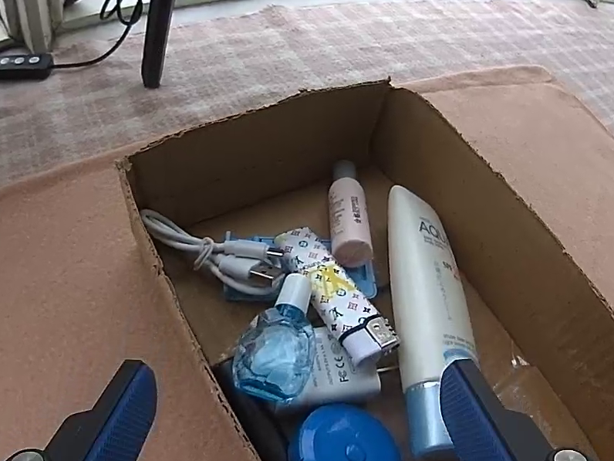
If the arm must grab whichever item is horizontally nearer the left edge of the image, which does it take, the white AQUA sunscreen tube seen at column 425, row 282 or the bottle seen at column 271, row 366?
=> The bottle.
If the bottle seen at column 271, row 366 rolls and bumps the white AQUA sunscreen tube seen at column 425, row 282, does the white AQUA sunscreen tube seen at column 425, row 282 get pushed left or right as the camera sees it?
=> Right.
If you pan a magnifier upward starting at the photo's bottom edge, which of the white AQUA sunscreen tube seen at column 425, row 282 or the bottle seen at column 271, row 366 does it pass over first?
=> The bottle.
